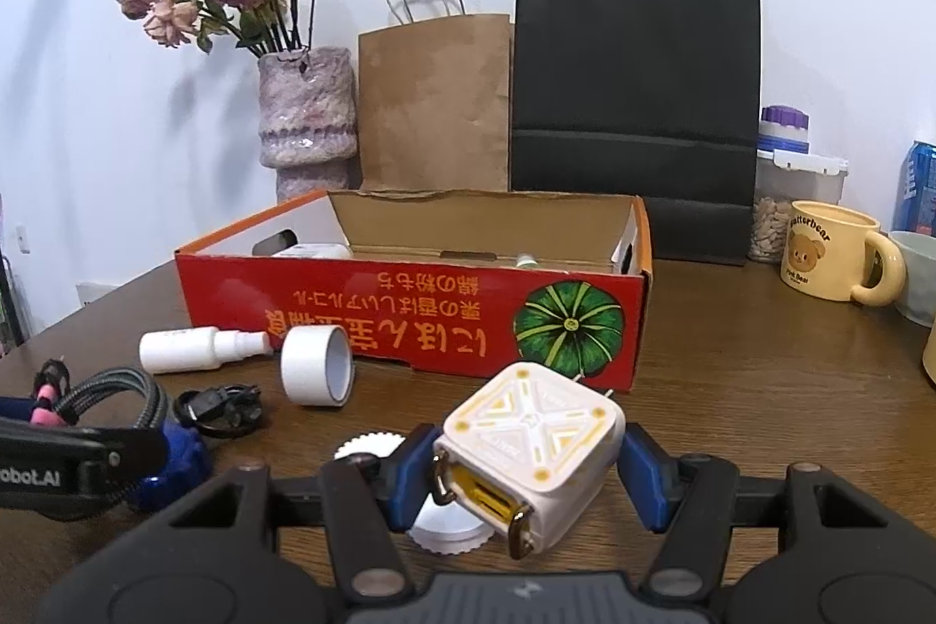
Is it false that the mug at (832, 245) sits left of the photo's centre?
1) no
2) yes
2
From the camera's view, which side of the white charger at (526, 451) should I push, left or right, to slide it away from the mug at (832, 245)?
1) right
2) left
1
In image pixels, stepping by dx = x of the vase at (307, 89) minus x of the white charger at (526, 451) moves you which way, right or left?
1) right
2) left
2
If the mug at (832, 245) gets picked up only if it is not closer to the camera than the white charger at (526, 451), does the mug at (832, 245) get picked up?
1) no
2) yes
2
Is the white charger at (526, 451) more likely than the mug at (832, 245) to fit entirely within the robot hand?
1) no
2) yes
2
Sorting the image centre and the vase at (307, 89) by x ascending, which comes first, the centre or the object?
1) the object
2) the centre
1
